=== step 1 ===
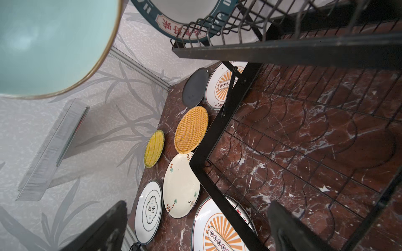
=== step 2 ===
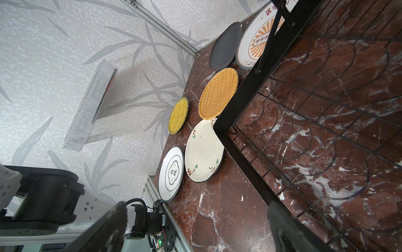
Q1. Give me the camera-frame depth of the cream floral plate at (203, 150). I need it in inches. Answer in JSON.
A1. {"result_in": 18.2}

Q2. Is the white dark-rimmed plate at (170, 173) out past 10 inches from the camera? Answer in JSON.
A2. {"result": true}

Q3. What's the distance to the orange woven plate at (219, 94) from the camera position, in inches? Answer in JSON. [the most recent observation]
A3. {"result_in": 19.2}

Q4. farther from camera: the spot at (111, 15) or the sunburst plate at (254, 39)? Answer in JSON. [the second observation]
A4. {"result": "spot at (111, 15)"}

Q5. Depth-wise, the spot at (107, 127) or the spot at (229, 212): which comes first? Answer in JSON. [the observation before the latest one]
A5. {"result": "spot at (229, 212)"}

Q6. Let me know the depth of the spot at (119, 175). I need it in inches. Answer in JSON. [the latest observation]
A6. {"result_in": 29.1}

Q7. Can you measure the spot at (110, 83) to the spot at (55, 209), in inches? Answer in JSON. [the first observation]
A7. {"result_in": 22.4}

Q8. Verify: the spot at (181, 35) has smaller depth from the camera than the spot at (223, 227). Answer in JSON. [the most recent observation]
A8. {"result": false}

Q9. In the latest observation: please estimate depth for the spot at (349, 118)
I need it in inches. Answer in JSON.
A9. {"result_in": 8.3}

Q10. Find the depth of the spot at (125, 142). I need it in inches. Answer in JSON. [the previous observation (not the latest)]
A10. {"result_in": 30.2}

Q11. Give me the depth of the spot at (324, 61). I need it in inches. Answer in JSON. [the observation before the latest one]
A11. {"result_in": 3.1}

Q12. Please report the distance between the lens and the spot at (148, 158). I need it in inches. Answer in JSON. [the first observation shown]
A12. {"result_in": 28.1}

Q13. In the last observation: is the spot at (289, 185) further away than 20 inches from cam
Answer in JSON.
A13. {"result": false}

